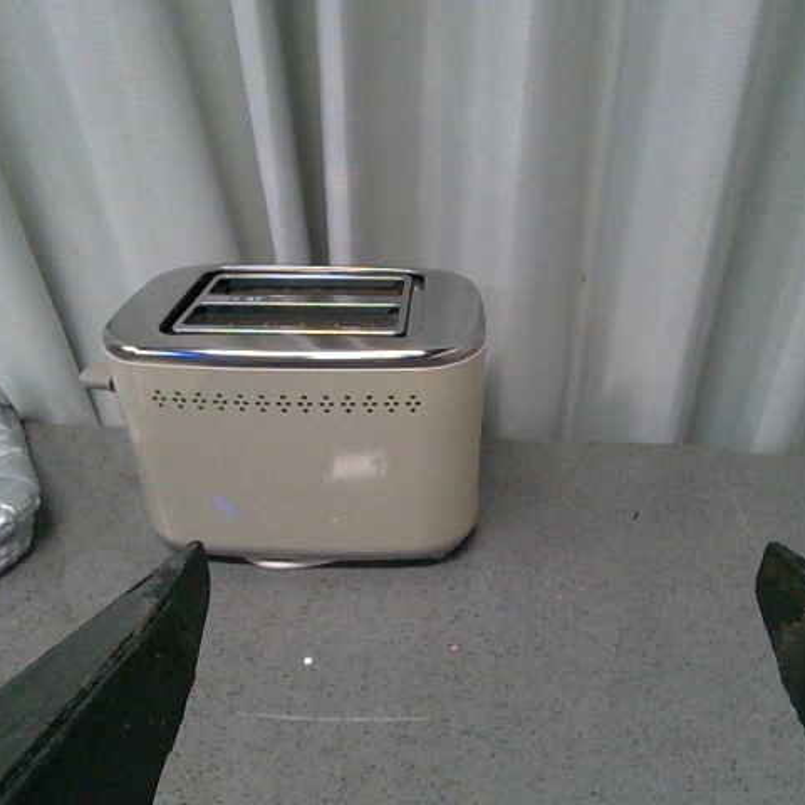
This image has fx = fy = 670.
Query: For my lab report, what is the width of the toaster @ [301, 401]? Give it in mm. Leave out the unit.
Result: 235
